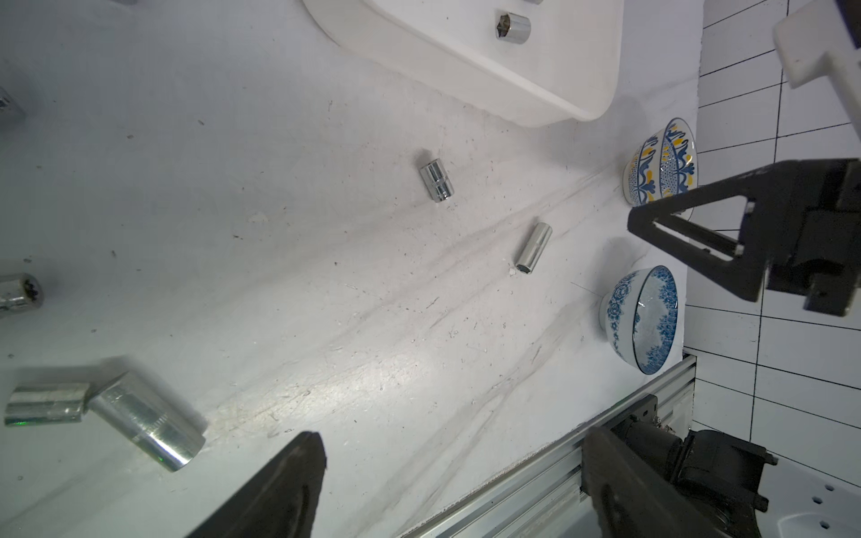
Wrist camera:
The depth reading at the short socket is nine inches.
